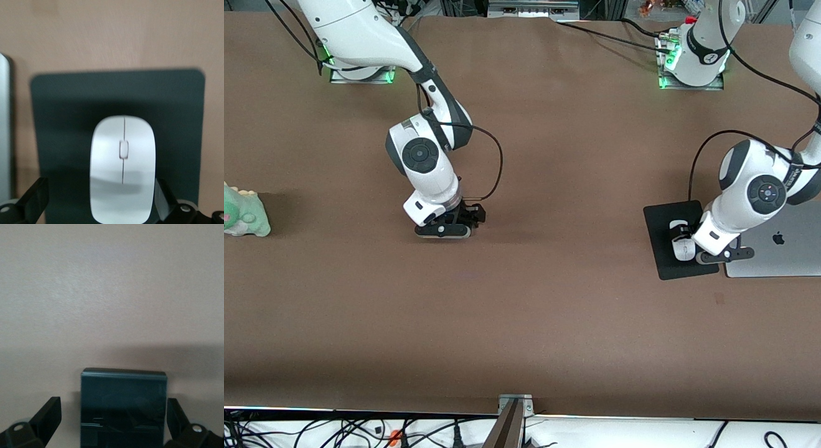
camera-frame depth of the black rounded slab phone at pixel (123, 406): 6.1 inches
